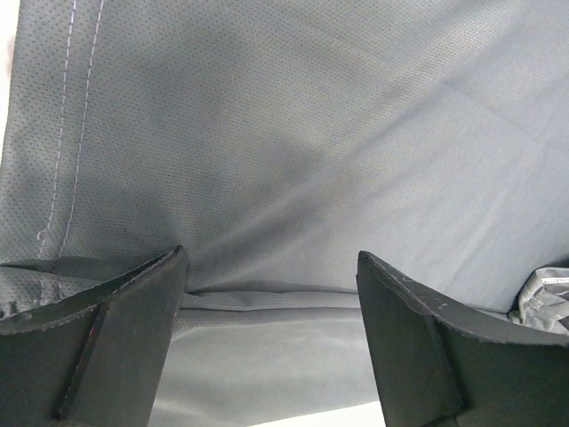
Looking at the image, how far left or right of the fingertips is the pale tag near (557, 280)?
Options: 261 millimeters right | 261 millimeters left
261 millimeters right
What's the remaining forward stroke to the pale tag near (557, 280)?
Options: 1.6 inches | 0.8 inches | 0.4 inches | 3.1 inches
3.1 inches
